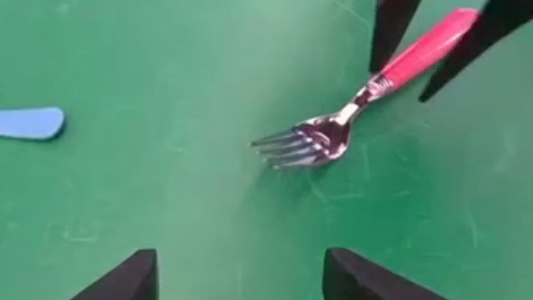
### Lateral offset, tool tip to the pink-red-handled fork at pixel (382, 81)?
8.5 centimetres right

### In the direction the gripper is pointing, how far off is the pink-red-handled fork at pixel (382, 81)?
16.9 centimetres

